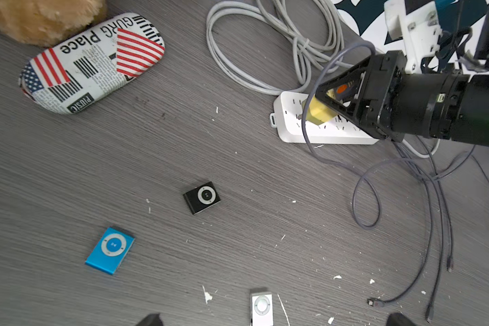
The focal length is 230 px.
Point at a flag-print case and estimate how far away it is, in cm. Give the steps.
Location: (90, 63)
Opposite edges: (31, 99), (154, 27)
Size in the image = √((154 - 31)² + (99 - 27)²) = 143 px
True size ≈ 15.9 cm
Depth = focal length × true size / size in the image = 230 × 15.9 / 143 = 25.6 cm
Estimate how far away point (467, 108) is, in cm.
20.0
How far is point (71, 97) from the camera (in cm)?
24.7
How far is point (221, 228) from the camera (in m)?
0.310
